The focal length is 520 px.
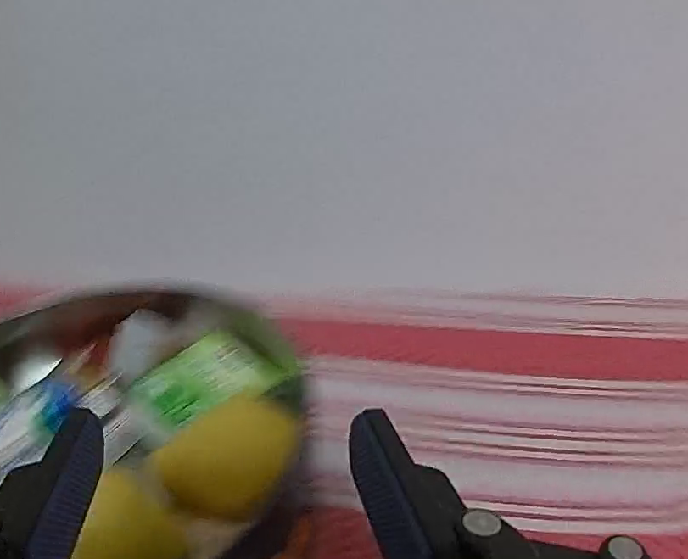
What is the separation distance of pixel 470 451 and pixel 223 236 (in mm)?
278

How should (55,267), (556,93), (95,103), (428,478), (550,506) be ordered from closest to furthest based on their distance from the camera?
1. (428,478)
2. (550,506)
3. (556,93)
4. (95,103)
5. (55,267)

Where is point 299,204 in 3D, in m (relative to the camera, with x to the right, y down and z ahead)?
(-0.035, -0.060, 0.415)

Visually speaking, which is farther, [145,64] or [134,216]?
[134,216]

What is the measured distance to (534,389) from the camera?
1.018 ft

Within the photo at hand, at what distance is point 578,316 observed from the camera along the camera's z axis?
375mm

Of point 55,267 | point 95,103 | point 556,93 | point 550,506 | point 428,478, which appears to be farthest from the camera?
point 55,267

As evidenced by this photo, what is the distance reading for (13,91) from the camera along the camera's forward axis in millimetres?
411

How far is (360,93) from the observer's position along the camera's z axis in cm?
36.2

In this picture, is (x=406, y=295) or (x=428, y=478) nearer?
(x=428, y=478)

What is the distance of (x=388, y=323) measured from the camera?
392mm

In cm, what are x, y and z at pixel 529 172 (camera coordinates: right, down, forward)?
(13.9, -7.6, 36.5)

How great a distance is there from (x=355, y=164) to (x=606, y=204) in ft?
0.646

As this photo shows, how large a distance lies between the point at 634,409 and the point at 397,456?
251 mm

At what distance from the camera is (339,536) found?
0.752 ft

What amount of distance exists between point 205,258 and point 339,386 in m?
0.194

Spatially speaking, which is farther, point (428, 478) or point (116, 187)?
point (116, 187)

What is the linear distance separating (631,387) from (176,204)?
385 mm

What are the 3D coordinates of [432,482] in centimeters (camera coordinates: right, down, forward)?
(1.8, 3.9, 9.6)

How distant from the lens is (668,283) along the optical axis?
0.377m

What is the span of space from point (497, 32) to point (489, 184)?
0.361ft

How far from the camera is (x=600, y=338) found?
349 millimetres

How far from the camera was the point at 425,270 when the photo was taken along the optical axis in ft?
1.379
